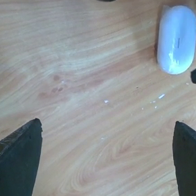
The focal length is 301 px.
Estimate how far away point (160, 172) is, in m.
0.367
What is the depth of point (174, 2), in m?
0.302
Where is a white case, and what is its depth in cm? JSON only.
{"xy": [177, 39], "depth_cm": 28.9}
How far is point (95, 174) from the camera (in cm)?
31.6
